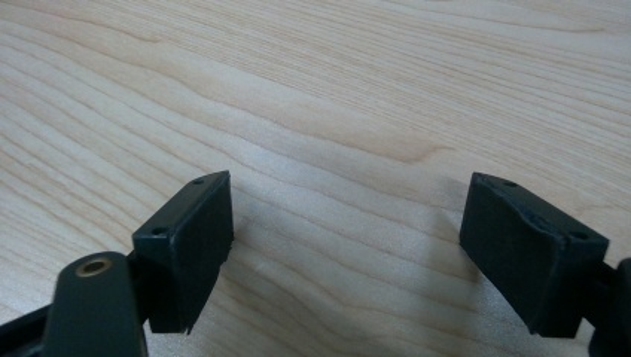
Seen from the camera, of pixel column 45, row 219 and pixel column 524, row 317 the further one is pixel column 45, row 219.
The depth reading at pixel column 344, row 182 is 11.5 centimetres.
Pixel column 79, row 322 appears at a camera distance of 4.7 centimetres.
